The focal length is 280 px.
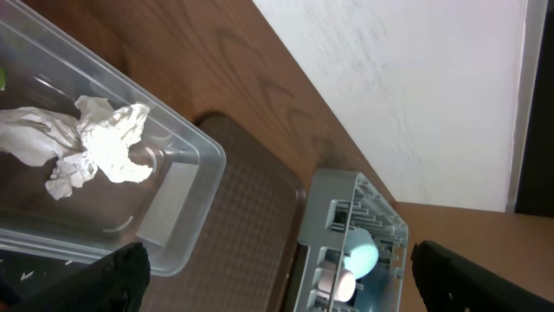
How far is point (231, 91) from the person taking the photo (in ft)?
1.424

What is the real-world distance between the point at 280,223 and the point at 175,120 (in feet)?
1.086

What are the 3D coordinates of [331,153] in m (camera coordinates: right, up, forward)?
(0.128, 0.007, 0.696)

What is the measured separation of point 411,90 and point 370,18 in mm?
186

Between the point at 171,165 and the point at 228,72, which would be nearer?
the point at 171,165

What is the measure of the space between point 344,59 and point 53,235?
0.499 metres

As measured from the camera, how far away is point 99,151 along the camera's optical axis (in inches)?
8.94

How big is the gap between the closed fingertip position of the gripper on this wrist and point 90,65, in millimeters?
205

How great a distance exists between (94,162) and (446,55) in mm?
510

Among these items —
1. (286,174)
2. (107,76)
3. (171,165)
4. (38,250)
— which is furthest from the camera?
(286,174)

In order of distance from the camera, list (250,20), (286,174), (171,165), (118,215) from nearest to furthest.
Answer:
(118,215)
(171,165)
(250,20)
(286,174)

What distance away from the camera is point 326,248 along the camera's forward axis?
0.540 meters

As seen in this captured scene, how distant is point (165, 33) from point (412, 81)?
17.13 inches

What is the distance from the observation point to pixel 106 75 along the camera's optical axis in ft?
0.702

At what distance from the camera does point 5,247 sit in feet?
0.546

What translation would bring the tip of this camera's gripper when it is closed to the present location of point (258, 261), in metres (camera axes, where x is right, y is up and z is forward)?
(-0.035, -0.146, 0.388)

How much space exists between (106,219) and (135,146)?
8.3cm

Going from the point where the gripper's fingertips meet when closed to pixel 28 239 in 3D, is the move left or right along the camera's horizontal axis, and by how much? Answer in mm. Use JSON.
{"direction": "left", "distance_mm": 158}

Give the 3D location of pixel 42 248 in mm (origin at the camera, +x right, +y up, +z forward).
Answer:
(-152, -59, 179)

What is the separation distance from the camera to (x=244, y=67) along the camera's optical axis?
0.456 meters

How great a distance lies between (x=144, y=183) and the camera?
32.8cm

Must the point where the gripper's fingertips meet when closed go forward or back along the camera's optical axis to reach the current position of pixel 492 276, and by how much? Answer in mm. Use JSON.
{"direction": "back", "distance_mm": 28}

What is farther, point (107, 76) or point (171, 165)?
point (171, 165)

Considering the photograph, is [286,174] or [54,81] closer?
[54,81]

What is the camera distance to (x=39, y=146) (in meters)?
0.229

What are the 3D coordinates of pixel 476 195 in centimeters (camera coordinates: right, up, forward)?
(63.2, -12.3, 89.2)

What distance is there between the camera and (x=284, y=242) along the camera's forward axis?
1.774 feet
